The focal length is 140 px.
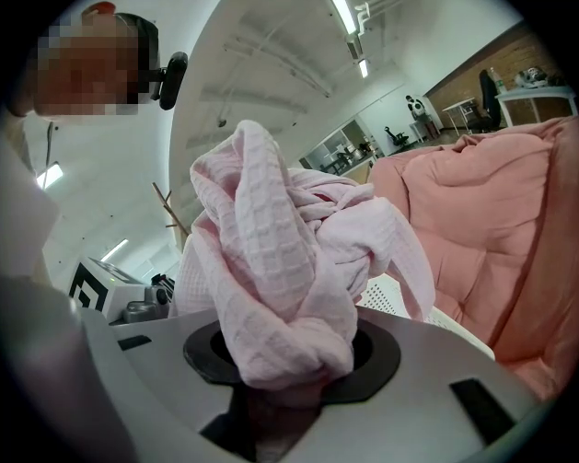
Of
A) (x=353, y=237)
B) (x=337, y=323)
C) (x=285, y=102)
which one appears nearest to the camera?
(x=337, y=323)

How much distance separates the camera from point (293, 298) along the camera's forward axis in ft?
0.21

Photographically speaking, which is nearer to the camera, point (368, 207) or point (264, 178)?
point (264, 178)

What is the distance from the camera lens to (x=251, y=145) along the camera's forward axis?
0.07 m

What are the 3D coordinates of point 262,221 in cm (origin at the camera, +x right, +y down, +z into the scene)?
(-1.3, -0.5, 6.5)

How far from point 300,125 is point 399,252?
616.4cm

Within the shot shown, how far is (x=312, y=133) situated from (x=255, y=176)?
242.51 inches

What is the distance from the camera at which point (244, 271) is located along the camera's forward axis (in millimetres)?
71

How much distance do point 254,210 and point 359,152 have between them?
2.86 m

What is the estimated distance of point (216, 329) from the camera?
0.189 feet

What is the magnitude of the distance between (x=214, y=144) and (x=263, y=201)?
4257mm

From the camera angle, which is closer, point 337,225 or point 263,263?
point 263,263

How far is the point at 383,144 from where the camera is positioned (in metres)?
3.99

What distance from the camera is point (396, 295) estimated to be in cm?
29.8

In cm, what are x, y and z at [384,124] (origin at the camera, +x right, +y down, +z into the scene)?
(331.4, -376.2, 355.5)

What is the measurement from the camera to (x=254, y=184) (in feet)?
0.21

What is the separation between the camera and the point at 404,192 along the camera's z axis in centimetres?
33.4

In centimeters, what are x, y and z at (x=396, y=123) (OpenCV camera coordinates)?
(364.1, -370.0, 328.9)

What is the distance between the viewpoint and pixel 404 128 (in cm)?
320.1

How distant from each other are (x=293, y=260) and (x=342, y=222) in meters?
0.04

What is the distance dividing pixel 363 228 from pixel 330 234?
23 millimetres

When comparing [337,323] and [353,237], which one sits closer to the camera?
[337,323]

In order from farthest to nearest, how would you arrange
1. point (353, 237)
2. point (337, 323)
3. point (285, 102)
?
point (285, 102) > point (353, 237) > point (337, 323)
